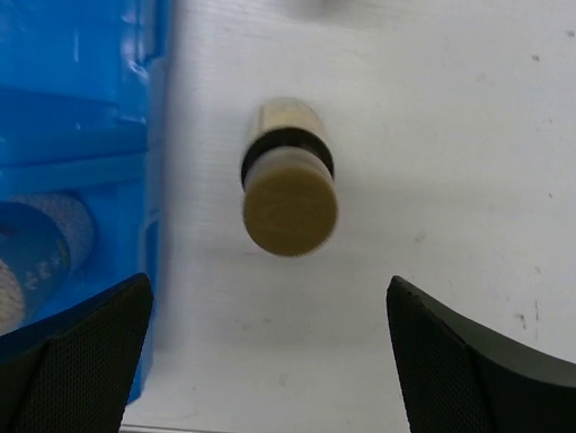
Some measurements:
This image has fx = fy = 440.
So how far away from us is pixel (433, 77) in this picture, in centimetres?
about 26.0 centimetres
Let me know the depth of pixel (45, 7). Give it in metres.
about 0.242 metres
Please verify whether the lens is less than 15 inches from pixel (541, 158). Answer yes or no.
yes
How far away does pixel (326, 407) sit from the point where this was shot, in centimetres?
about 33.5 centimetres
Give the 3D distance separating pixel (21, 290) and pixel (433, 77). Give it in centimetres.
about 24.4 centimetres
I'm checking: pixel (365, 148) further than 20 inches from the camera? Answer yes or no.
no
